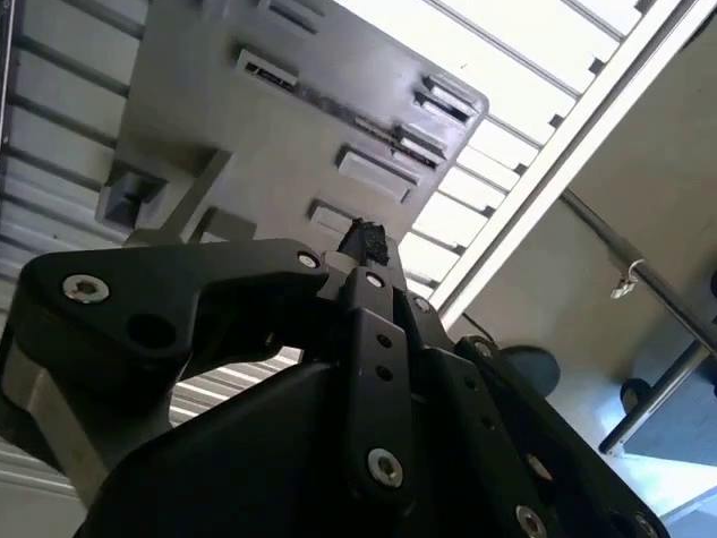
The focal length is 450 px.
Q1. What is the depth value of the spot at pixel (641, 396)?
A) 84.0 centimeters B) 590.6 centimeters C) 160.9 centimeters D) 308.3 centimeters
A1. C

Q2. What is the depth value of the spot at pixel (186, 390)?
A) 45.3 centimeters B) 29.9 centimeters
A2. A

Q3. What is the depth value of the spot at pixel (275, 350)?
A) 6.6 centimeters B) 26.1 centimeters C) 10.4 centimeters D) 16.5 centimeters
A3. C

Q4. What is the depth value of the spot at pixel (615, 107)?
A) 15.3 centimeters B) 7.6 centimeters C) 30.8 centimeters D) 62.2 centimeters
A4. C

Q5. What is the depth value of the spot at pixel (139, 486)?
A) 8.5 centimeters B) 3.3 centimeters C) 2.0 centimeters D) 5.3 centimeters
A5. D

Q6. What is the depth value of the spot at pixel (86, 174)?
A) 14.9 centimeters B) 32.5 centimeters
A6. B

